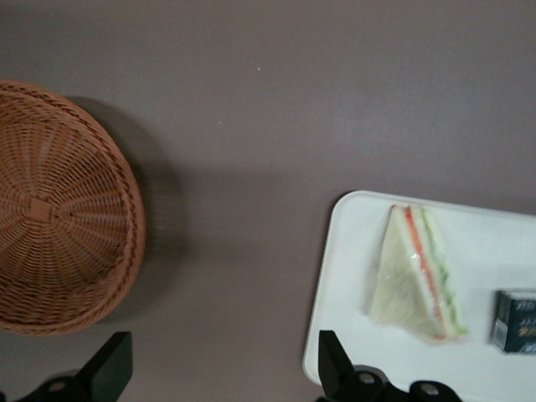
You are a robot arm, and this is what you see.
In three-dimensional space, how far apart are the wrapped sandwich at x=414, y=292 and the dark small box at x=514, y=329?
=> 0.119 metres
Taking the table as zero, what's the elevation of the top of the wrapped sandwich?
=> 0.022 metres
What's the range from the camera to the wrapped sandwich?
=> 0.399 metres
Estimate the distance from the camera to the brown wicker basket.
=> 0.403 metres
